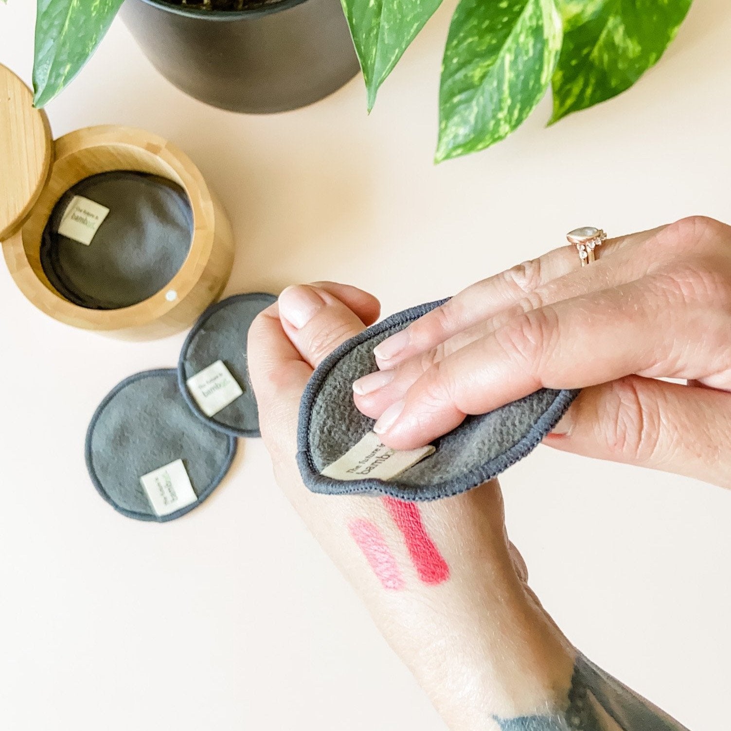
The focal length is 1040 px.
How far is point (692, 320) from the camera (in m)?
0.29
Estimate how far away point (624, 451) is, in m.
0.31
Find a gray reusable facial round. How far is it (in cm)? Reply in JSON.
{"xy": [453, 449], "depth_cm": 30.6}
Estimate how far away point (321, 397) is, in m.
0.33
